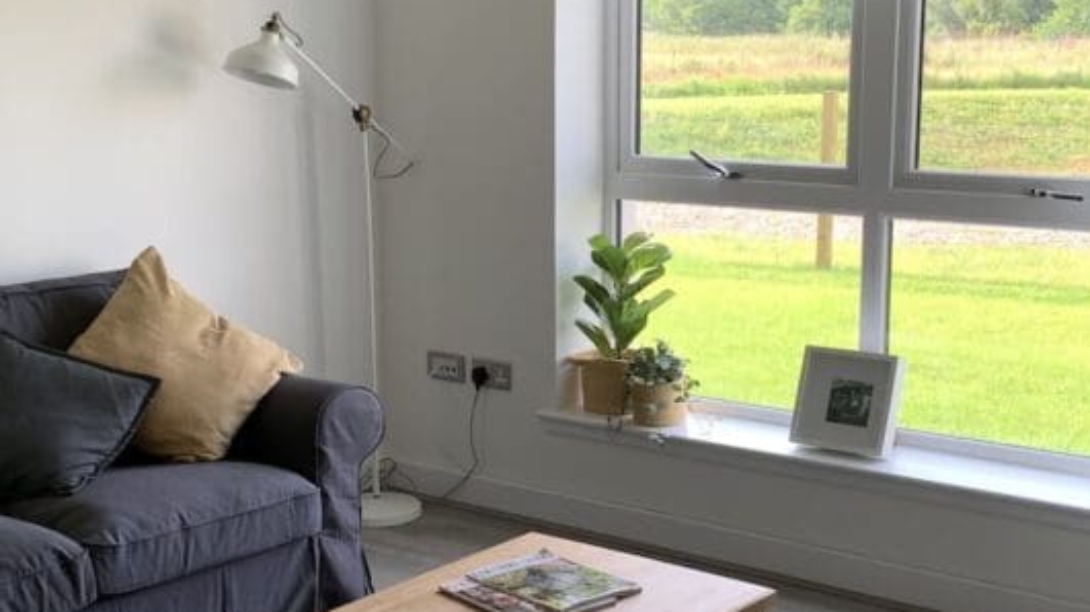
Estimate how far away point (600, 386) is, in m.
4.676
